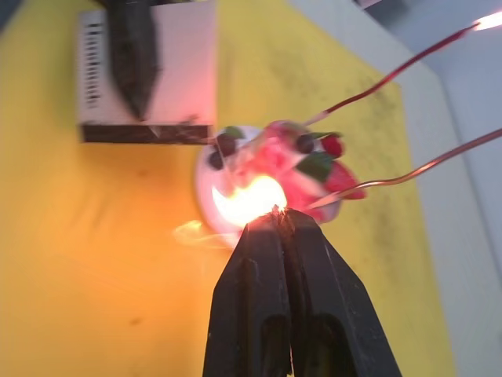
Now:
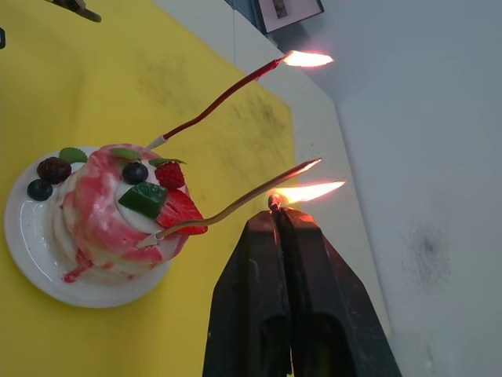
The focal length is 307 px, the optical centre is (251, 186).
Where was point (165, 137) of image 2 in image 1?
[325, 113]
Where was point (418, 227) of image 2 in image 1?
out of view
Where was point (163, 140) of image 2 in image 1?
[322, 115]
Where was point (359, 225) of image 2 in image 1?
[474, 210]
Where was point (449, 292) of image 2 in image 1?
out of view
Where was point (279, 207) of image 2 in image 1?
on the gripper
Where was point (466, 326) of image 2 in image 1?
out of view
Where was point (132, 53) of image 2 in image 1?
[262, 42]
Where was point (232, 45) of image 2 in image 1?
[339, 27]
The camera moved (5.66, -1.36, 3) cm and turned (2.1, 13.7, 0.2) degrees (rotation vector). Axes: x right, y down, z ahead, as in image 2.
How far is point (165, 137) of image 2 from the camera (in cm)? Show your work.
Same point in image 1: (325, 113)
Lens distortion: small
Without the rotation = (325, 113) rotated by (-2.1, -13.7, -0.2) degrees = (250, 127)
Disparity in x = 250 - 165 = 85 px
Pixels from centre = 250 - 251 = -1 px
Depth = (focal length * move right - pixels from centre * move ahead) / disparity = (307 * 5.66 - (-1) * 3) / 85 = (1737.62 - (-3)) / 85 = 1740.62 / 85 = 20.5 cm
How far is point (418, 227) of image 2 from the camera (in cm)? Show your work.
Same point in image 1: out of view, so can't triangulate
Estimated depth ~ 62.1 cm
